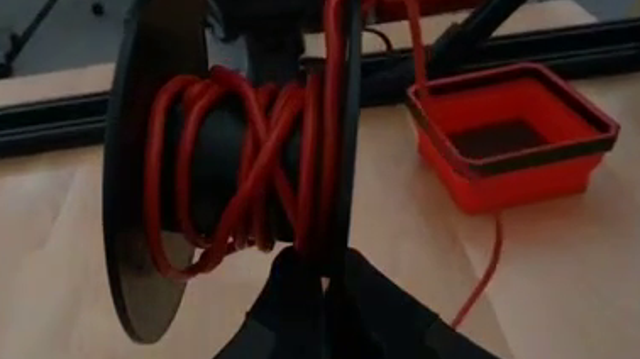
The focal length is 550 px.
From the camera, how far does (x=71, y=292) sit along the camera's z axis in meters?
0.368

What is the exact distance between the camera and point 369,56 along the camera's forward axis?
561 mm

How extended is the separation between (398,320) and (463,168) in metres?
0.302

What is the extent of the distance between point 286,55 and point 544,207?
0.246 meters

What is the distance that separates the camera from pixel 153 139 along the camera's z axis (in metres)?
0.109

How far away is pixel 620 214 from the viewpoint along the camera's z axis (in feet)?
1.255

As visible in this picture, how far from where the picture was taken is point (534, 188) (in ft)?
1.264

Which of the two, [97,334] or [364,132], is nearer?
[97,334]

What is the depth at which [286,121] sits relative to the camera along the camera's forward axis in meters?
0.110

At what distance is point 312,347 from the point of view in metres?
0.067

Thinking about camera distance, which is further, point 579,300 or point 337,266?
point 579,300

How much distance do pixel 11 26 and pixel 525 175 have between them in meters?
3.313

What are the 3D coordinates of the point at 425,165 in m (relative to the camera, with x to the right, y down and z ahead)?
(0.083, -0.011, 0.443)

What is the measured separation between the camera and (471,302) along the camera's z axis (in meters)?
0.335

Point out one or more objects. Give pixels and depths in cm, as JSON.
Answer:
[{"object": "black spool", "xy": [219, 156], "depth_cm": 11.4}]

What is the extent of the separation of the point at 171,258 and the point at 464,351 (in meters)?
0.070

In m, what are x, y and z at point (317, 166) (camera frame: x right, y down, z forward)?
(-0.001, -0.002, 0.105)

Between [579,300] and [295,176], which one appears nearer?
[295,176]
